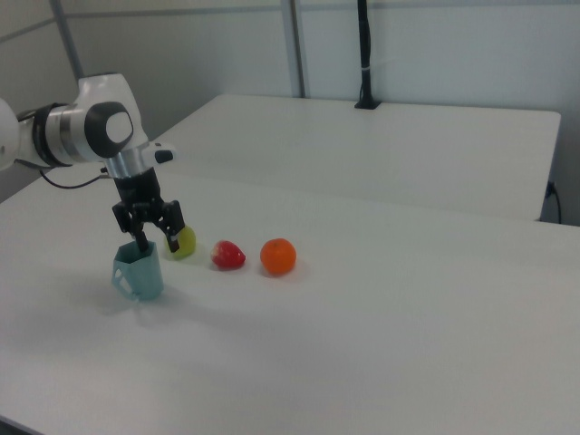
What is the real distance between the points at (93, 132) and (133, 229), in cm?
27.2
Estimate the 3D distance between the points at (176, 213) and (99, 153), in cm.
20.7
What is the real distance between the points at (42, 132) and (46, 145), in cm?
2.1
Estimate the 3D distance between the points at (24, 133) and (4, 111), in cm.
21.0
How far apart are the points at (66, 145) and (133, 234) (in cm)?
26.6
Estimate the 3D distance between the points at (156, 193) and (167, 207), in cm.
3.6
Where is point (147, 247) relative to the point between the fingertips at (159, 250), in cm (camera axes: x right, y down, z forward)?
-3.0, -0.4, 1.7
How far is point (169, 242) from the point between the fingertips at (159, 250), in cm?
4.9
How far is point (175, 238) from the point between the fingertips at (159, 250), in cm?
5.4
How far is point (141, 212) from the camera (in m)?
1.050
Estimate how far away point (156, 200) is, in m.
1.028
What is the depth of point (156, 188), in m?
1.029
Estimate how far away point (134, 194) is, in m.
1.005
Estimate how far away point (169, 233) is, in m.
1.048
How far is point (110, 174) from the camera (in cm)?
99.5
